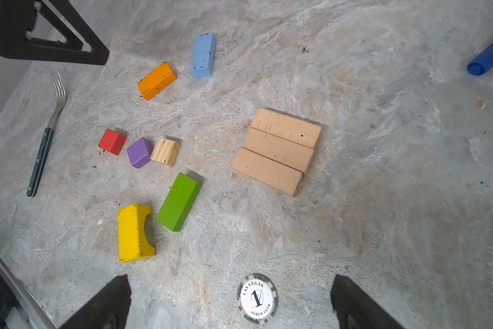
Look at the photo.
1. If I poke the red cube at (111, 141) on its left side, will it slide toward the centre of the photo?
yes
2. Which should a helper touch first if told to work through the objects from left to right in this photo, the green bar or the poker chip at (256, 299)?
the green bar
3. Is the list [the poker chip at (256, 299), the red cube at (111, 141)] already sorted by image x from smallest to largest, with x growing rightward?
no
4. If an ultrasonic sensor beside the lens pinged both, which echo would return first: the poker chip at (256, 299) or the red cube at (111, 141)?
the poker chip
